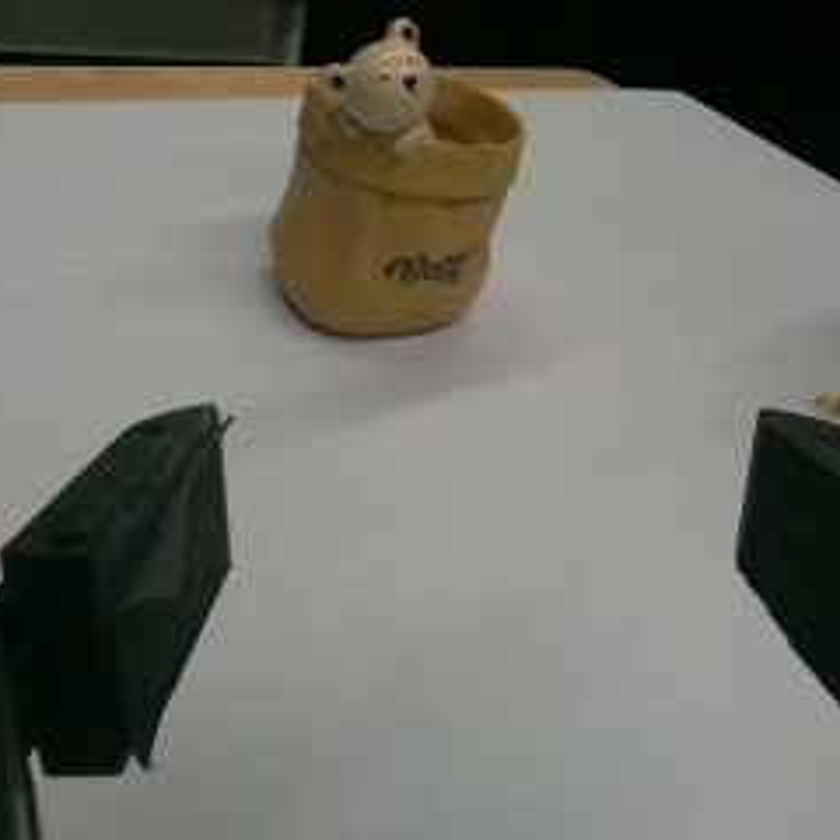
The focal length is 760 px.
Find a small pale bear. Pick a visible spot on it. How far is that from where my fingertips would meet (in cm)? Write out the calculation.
Where the fingertips would meet: at (475, 471), depth ≈ 11.4 cm
Small pale bear: at (379, 85), depth ≈ 21.9 cm
Ahead = object depth - fingertip depth = 21.9 - 11.4 = 10.5 cm
Right of the fingertips ≈ -1.8 cm
Down from the fingertips ≈ -10.4 cm
Straight-line distance = sqrt(ahead^2 + right^2 + down^2) = sqrt(10.5^2 + (-1.8)^2 + (-10.4)^2) = 14.9 cm
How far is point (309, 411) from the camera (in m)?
0.252
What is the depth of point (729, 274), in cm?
41.1
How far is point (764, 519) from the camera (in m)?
0.094
